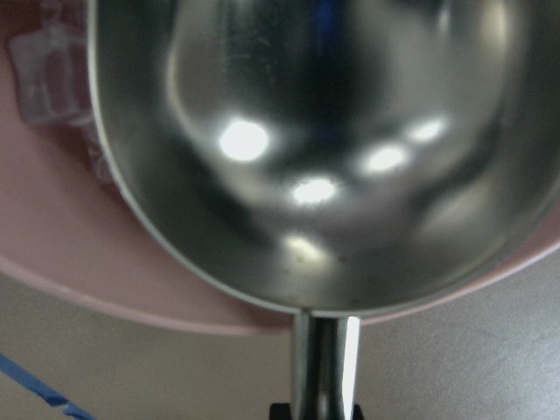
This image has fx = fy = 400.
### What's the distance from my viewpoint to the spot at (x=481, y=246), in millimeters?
Looks like 98mm.

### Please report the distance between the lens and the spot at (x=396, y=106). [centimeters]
Looks like 11.2cm.

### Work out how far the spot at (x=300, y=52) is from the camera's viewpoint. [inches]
Depth: 4.3in.

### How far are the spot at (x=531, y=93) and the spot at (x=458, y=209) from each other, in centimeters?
roughly 3.2cm

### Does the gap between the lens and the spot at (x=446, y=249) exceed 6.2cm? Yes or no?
yes

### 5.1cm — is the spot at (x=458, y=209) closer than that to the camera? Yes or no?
no

